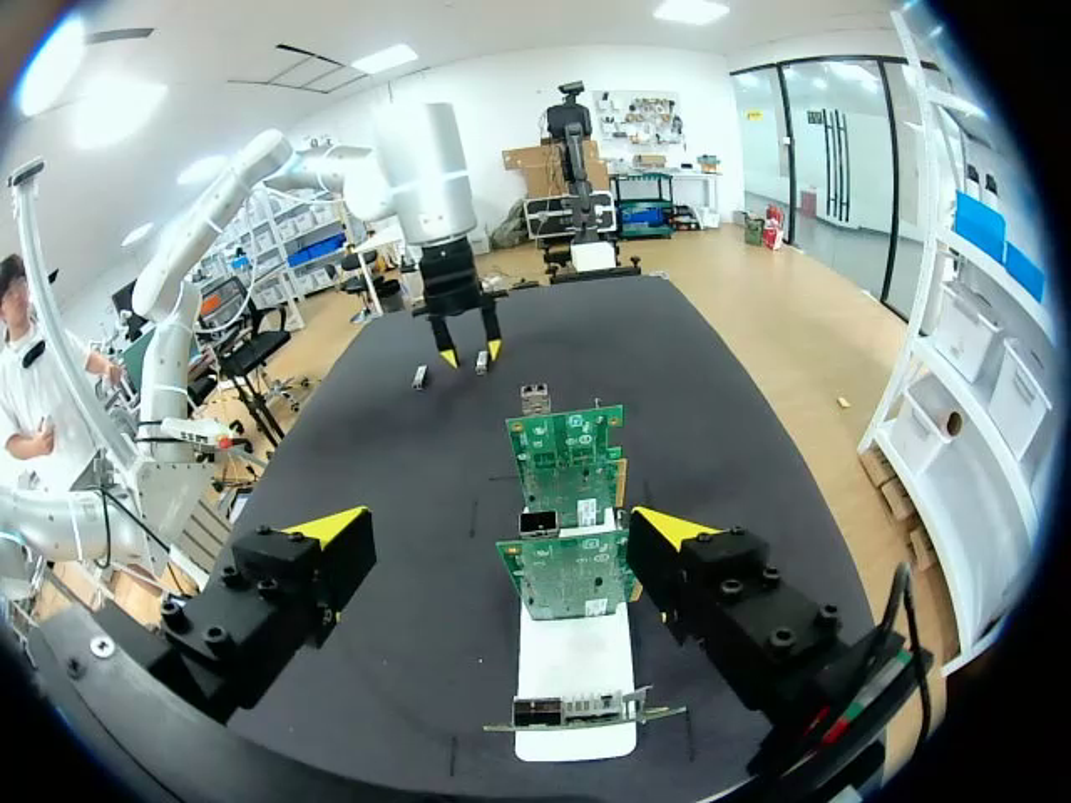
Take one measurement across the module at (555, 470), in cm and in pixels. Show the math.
True size ≈ 6.5 cm
Edge pixels: (519, 475), (622, 463)
Size in pixels = √((622 − 519)² + (475 − 463)²) = 104 px
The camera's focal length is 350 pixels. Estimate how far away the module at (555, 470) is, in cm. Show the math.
Depth = focal length × true size ÷ size in pixels = 350 × 6.5 ÷ 104 = 21.9 cm
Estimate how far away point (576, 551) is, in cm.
13.6
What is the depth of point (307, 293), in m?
4.253
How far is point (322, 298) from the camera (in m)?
4.023
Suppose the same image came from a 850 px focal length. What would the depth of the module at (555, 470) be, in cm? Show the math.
Depth = focal length × true size ÷ size in pixels = 850 × 6.5 ÷ 104 = 53.1 cm
